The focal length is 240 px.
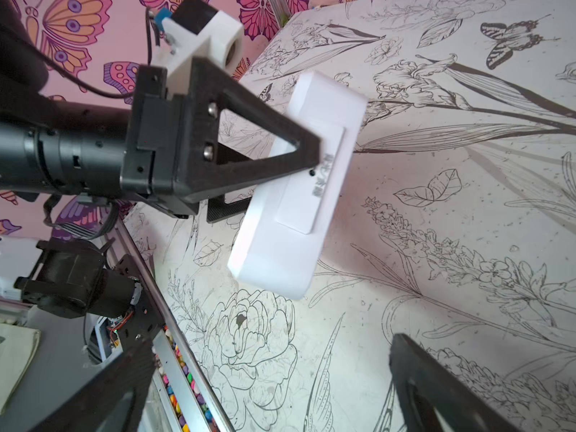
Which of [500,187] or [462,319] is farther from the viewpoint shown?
[500,187]

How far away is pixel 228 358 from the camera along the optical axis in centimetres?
29.0

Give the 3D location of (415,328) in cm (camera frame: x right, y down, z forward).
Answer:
(11.4, 9.4, 23.1)

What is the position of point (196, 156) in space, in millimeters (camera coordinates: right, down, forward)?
(-42, -26, 108)

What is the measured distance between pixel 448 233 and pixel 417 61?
0.274 meters

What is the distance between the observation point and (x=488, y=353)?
0.204 m

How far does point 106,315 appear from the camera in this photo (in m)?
0.362

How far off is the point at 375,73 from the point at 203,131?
0.402 meters

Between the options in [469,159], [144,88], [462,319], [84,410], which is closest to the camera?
[84,410]

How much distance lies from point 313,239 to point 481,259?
185 mm

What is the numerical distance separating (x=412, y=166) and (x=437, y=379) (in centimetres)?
27.4

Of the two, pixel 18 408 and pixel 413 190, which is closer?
pixel 413 190

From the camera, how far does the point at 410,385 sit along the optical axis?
8.8cm

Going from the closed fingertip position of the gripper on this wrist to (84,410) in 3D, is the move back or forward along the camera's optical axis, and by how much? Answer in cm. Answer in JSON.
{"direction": "back", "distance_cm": 3.6}

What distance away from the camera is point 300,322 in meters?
0.274

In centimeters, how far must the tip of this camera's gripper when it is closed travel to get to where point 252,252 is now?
5.3

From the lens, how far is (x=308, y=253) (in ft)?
0.476

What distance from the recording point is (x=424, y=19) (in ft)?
1.397

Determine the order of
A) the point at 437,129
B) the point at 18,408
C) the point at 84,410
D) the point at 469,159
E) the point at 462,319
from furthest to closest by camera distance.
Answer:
the point at 18,408, the point at 437,129, the point at 469,159, the point at 462,319, the point at 84,410

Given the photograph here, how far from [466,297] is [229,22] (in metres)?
0.283

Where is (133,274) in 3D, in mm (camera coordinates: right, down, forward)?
(-287, 100, 433)

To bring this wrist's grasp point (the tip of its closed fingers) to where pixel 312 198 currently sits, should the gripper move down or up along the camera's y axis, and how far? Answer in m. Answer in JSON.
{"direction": "up", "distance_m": 0.059}

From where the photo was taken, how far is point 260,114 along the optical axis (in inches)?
5.03

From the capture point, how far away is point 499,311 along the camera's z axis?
8.39 inches

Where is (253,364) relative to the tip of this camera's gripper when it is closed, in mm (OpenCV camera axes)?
(-33, 106, 178)

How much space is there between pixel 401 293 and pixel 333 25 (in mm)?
565
